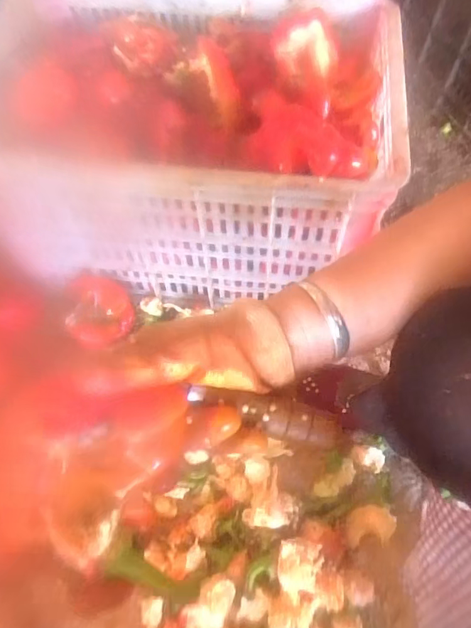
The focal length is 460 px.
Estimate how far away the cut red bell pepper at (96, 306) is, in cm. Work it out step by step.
Opposite edges: (99, 274), (99, 347)
True size ~ 10.4 cm
Size in pixels = 347 - 274 = 73 px
Depth = focal length * true size / size in pixels = 460 * 10.4 / 73 = 65.5 cm
